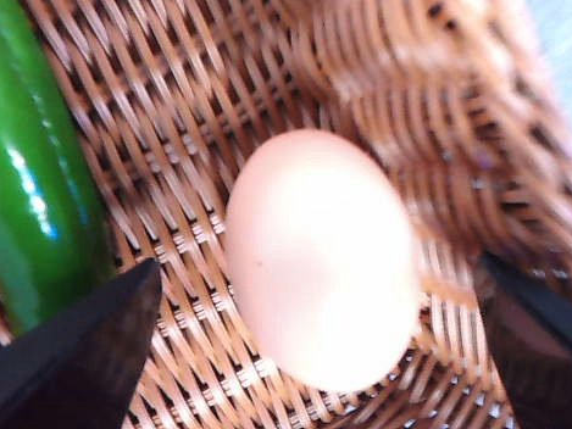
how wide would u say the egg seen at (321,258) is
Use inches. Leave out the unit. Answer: 1.8
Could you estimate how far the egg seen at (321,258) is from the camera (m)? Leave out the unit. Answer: 0.119
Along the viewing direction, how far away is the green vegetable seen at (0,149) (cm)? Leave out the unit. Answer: 11.0
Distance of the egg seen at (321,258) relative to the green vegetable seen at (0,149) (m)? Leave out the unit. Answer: 0.068
